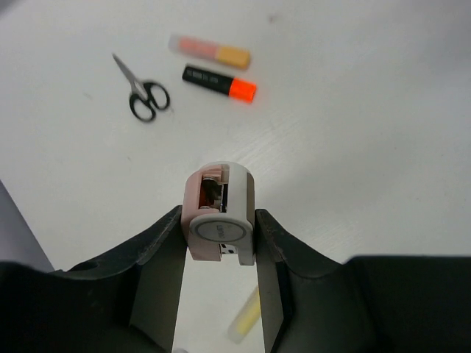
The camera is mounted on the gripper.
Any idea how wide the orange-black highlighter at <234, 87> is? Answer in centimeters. 2.4 centimeters.
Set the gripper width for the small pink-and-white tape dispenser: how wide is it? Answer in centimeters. 2.9 centimeters.
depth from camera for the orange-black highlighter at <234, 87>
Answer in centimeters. 39.2 centimeters.
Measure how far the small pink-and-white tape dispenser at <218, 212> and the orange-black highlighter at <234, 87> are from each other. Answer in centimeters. 31.5 centimeters.
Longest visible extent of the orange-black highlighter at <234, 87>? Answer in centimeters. 10.4 centimeters.
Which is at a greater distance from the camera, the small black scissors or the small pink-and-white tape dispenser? The small black scissors.
